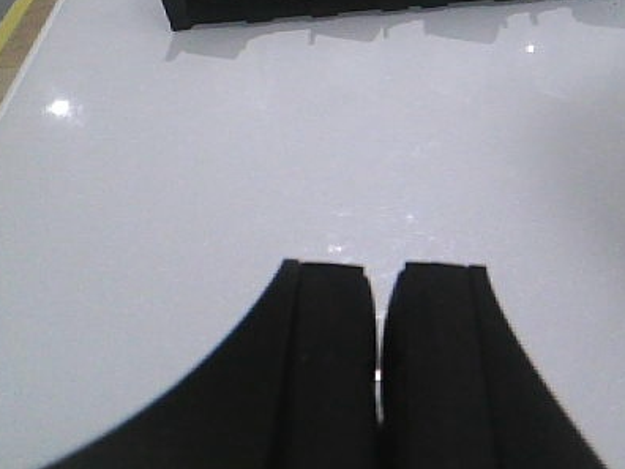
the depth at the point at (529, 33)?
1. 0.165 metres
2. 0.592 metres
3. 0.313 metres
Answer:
2. 0.592 metres
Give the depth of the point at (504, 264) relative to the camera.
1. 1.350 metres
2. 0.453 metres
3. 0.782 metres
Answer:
2. 0.453 metres
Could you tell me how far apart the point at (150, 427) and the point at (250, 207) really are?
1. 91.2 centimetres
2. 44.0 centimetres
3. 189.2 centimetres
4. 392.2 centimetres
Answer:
2. 44.0 centimetres
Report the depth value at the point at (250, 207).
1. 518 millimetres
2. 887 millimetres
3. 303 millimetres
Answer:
1. 518 millimetres
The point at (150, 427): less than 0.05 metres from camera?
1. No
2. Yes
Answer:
1. No
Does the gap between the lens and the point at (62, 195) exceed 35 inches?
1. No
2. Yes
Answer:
1. No
